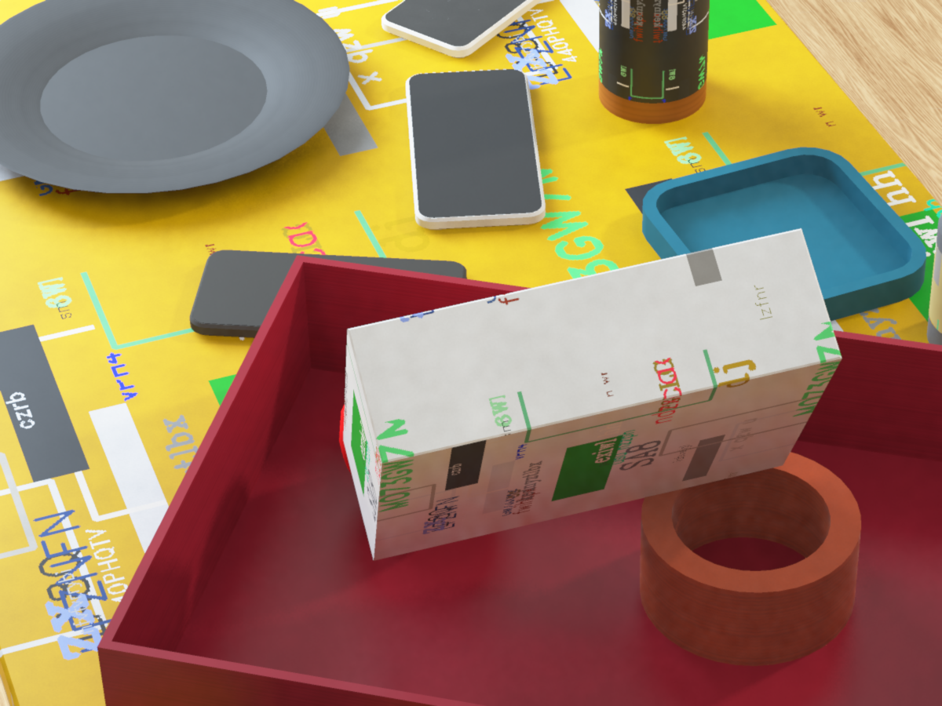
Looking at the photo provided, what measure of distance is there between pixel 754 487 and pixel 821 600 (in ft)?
0.275

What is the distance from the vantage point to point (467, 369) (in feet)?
3.960

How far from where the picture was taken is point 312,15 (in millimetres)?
1775

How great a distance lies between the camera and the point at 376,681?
4.380 ft

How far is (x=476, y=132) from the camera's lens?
5.527ft

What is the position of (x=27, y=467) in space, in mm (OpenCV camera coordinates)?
(-231, 60, 1466)

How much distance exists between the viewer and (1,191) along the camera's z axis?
5.450 feet

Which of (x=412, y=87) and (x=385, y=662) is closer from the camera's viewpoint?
(x=385, y=662)

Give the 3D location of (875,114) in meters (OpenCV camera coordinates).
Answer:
(0.430, -0.253, 2.988)

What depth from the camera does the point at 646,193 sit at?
5.400 ft

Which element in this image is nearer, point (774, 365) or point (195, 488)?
point (774, 365)

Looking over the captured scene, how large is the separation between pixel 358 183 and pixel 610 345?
473mm

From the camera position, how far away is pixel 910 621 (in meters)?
1.359

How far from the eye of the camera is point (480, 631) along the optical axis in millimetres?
1360

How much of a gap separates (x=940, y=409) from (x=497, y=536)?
235 millimetres

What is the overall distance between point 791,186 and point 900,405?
0.246m

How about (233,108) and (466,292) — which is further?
(233,108)
